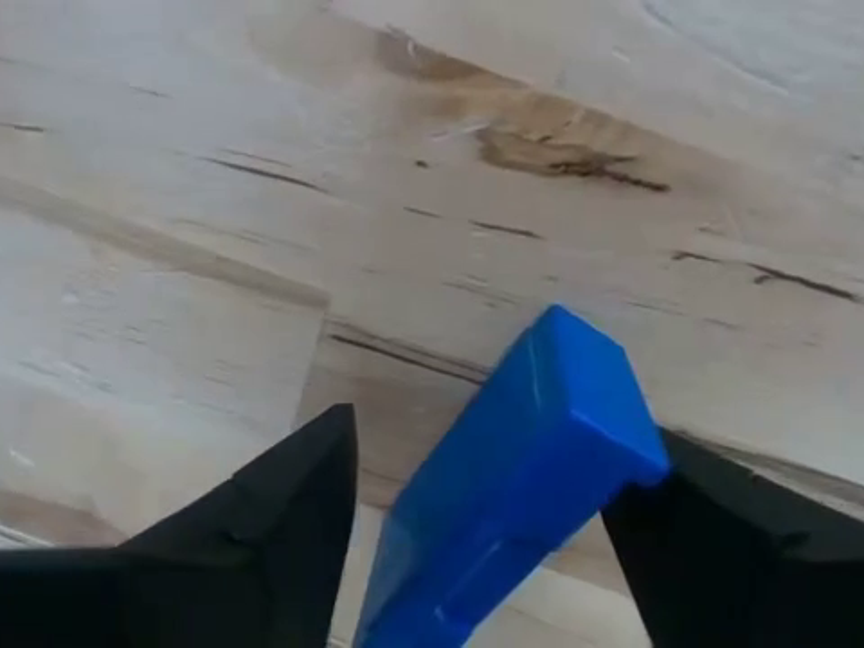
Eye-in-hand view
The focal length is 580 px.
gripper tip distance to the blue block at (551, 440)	0.036 metres.
